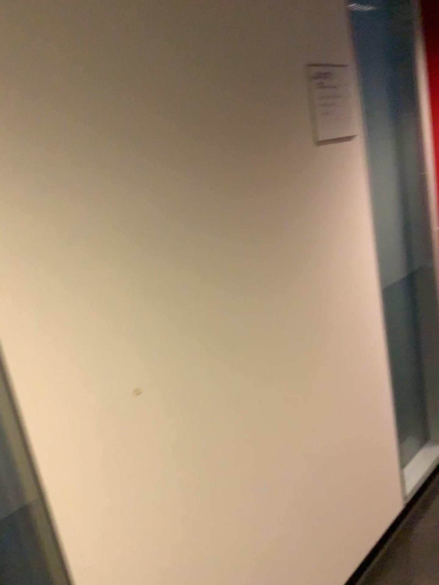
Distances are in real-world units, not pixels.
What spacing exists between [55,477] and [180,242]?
0.53m

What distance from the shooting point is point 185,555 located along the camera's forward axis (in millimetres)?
1112

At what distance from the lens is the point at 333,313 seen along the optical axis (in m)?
1.49

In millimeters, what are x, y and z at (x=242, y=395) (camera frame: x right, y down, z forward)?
(60, 275, 1222)

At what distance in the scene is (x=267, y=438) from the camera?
1.29m

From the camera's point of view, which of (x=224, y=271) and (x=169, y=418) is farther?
(x=224, y=271)

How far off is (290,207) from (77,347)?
0.70 metres

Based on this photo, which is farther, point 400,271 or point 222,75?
point 400,271

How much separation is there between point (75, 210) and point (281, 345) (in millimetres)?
674

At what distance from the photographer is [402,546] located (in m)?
1.82

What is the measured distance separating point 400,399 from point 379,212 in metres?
0.71

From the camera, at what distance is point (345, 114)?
149cm

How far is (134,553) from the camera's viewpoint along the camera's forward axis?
1.02m

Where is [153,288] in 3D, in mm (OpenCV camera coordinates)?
(-137, 4, 1024)

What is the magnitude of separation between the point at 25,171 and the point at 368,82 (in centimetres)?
123

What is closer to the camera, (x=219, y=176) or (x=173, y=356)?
(x=173, y=356)

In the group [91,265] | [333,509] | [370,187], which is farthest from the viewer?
[370,187]

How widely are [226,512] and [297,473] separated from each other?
0.28m

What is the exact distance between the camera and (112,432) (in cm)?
97

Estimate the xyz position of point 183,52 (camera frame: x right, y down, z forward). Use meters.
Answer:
(-0.08, -0.50, 1.05)

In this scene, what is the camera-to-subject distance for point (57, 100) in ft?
2.85

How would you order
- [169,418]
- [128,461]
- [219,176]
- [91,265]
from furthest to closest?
[219,176], [169,418], [128,461], [91,265]

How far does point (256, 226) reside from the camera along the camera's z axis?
1233 millimetres
